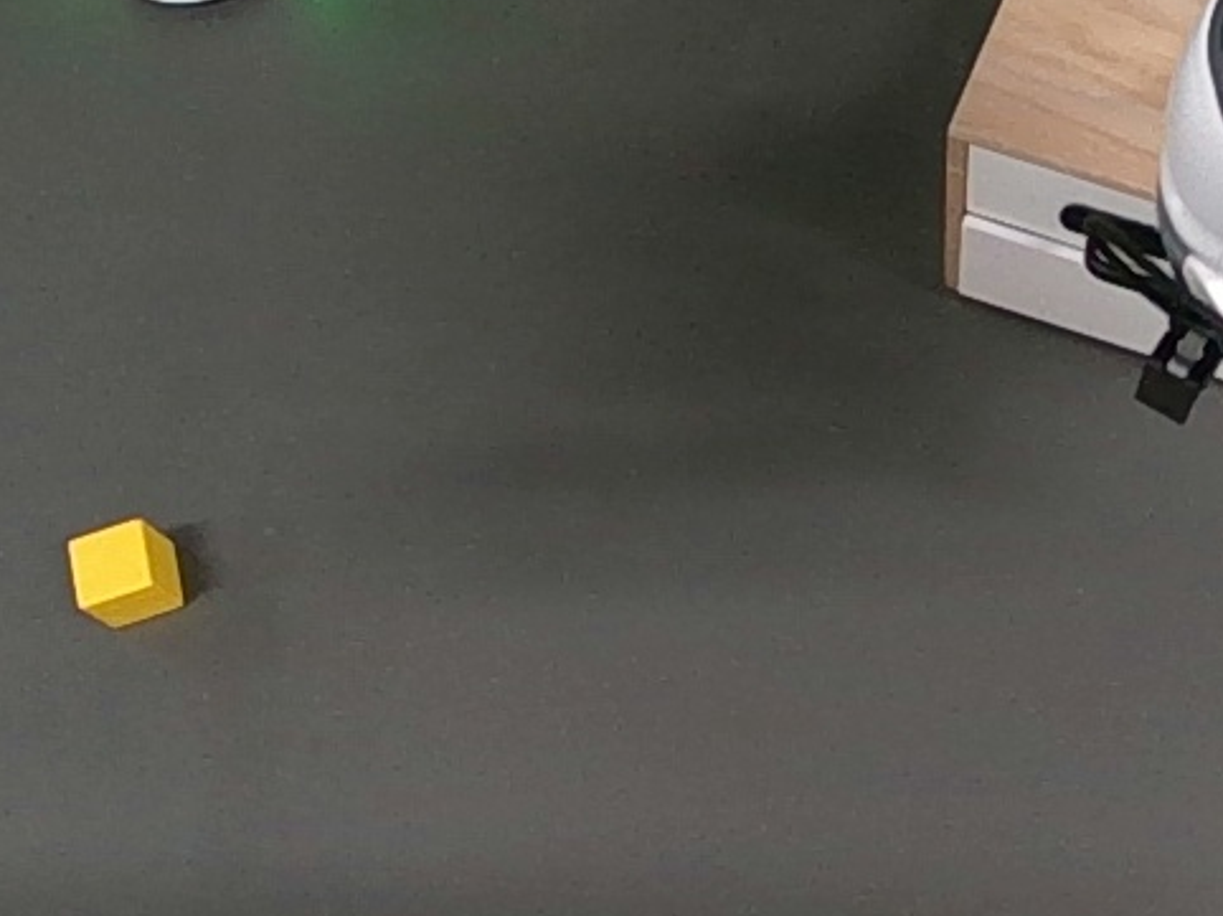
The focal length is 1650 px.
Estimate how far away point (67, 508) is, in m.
1.123
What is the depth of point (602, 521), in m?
1.109
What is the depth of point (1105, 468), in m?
1.105
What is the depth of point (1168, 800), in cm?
102.9
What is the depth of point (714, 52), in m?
1.223
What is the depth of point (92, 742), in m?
1.061
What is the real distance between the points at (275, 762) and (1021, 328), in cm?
56.7
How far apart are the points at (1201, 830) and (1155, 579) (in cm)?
16.2
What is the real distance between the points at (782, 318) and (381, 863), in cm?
44.7
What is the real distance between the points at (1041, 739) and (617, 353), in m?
0.392
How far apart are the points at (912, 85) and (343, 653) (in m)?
0.565
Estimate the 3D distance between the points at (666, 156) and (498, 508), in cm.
28.8
